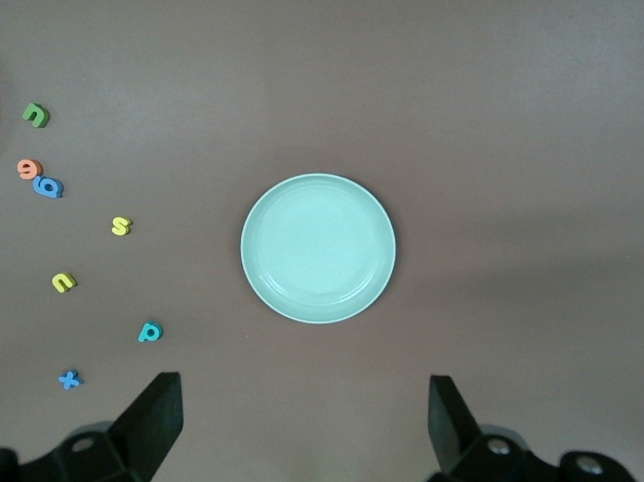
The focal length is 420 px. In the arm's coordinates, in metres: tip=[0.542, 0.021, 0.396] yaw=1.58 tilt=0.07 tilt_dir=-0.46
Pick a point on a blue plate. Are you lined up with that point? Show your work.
Blue plate: pixel (318, 236)
Spot straight below the gripper: (335, 224)
Error right in the picture ~ -0.022 m
Error up in the picture ~ -0.016 m
Picture right, in the arm's axes = (cos(yaw), sin(yaw)) = (cos(1.58), sin(1.58)) = (-0.009, 1.000)
Picture up, in the arm's axes = (-sin(yaw), cos(yaw)) = (-1.000, -0.009)
Move = error right * picture right + error up * picture up = -0.022 * (-0.009, 1.000) + (-0.016) * (-1.000, -0.009) = (0.016, -0.022) m
New position = tip + move = (0.542, 0.021) + (0.016, -0.022) = (0.558, -0.001) m
Distance to move = sqrt(0.016**2 + (-0.022)**2) = 0.027 m
Lined up (within 0.02 m)? 0.027 >= 0.02, so no
